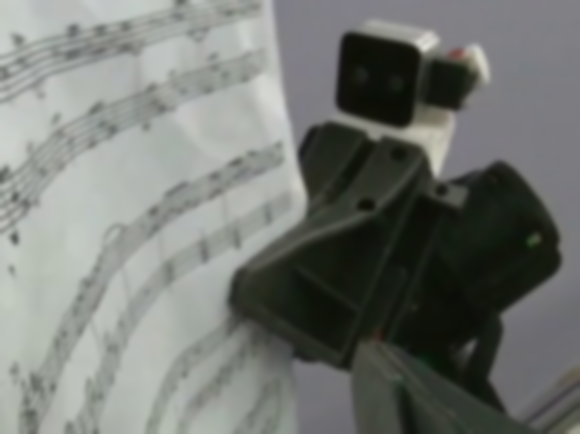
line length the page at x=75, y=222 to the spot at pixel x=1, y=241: 2.9 cm
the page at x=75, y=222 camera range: 13.9 cm
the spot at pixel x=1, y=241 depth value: 11.0 cm
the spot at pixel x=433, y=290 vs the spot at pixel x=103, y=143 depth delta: 24.9 cm
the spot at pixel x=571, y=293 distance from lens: 78.6 cm
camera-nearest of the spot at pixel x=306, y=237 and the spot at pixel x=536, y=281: the spot at pixel x=306, y=237
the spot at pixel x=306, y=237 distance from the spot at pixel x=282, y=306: 2.7 cm
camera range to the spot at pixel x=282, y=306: 27.1 cm
